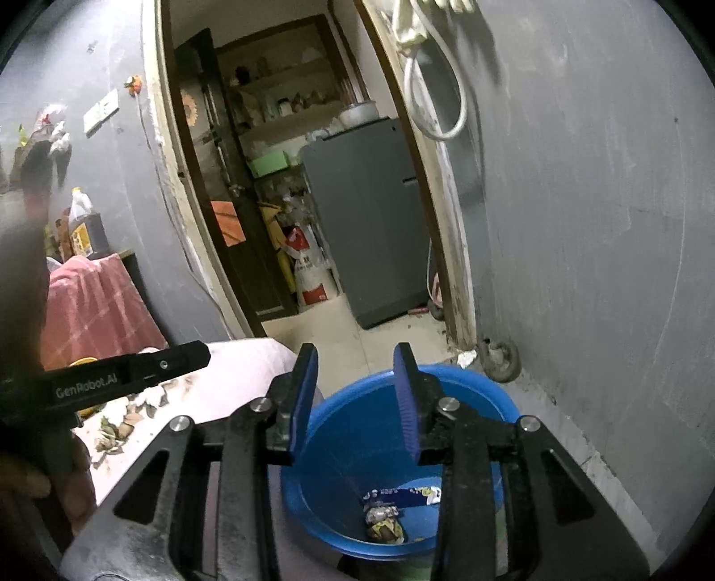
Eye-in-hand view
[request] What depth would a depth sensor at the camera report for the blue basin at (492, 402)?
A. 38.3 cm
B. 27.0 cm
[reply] B
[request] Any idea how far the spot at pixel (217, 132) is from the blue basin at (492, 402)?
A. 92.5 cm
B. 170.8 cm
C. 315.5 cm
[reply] B
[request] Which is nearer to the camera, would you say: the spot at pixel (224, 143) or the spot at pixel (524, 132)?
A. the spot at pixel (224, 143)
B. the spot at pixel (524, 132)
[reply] B
